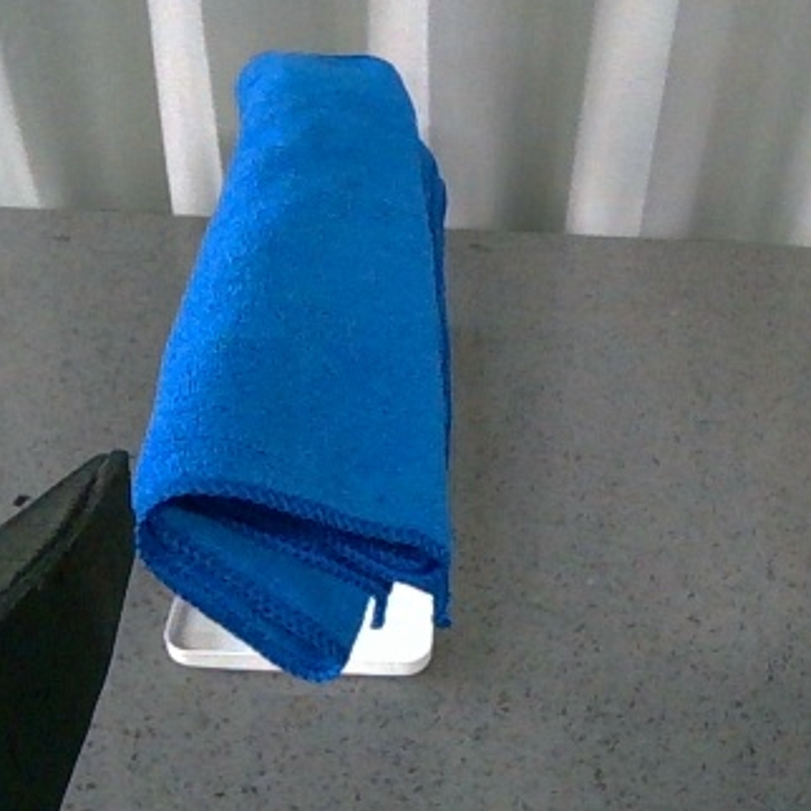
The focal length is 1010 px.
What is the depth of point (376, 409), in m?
0.319
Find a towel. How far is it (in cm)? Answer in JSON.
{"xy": [306, 348], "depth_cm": 32.4}
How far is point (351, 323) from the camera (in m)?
0.344
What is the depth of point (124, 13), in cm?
66.5
